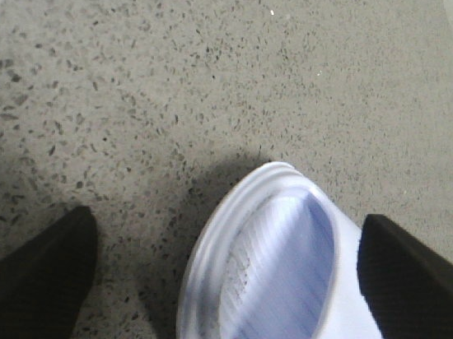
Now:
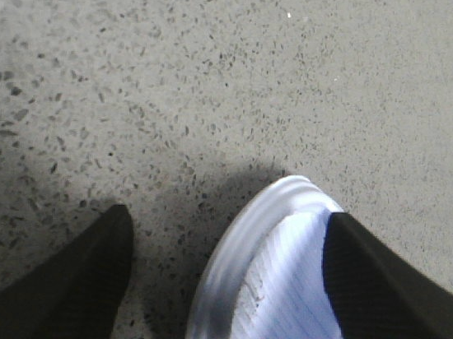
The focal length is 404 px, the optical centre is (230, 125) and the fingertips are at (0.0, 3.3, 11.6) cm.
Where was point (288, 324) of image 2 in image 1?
[276, 304]
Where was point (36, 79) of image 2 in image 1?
[35, 67]
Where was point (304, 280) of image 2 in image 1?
[290, 262]
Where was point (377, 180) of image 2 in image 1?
[361, 172]
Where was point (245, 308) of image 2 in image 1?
[233, 283]
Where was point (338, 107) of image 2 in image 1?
[321, 100]
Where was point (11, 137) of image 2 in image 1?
[12, 121]
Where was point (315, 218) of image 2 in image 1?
[300, 203]
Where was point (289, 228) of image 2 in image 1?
[274, 210]
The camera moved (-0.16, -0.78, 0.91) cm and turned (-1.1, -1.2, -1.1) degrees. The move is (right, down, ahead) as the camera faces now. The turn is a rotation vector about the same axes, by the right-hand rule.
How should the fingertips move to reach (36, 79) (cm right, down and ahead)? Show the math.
In image 1: (35, 67)
Lens distortion: small
Without the rotation = (35, 67) rotated by (1.1, 1.2, 1.1) degrees = (46, 56)
Parallax in y = 56 - 79 = -23 px
Pixels from centre = 56 - 125 = -69 px
Depth = (focal length * move down - pixels from centre * move ahead) / parallax = (404 * (-0.78) - (-69) * 0.91) / (-23) = (-315.12 - (-62.79)) / (-23) = -252.33 / (-23) = 11.0 cm
Right of the camera = (x - centre x) * depth / focal length = (36 - 230) * 11.0 / 404 = -5.3 cm
Down from the camera = (y - centre y) * depth / focal length = (79 - 125) * 11.0 / 404 = -1.3 cm
From the fingertips = (right, down, depth) - fingertips = (-5.3, -1.3, 11.0) - (0.0, 3.3, 11.6) = (-5.3, -4.6, -0.6) cm
Would the fingertips close on that exact spot? no
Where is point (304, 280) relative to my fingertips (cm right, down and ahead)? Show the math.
In image 1: (290, 262)
Lens distortion: small
Without the rotation = (290, 262) rotated by (1.1, 1.2, 1.1) degrees = (296, 255)
Parallax in y = 255 - 280 = -25 px
Pixels from centre = 255 - 125 = 130 px
Depth = (focal length * move down - pixels from centre * move ahead) / parallax = (404 * (-0.78) - 130 * 0.91) / (-25) = (-315.12 - 118.3) / (-25) = -433.42 / (-25) = 17.3 cm
Right of the camera = (x - centre x) * depth / focal length = (304 - 230) * 17.3 / 404 = 3.2 cm
Down from the camera = (y - centre y) * depth / focal length = (280 - 125) * 17.3 / 404 = 6.6 cm
From the fingertips = (right, down, depth) - fingertips = (3.2, 6.6, 17.3) - (0.0, 3.3, 11.6) = (3.2, 3.3, 5.7) cm
Would the fingertips close on that exact spot? no
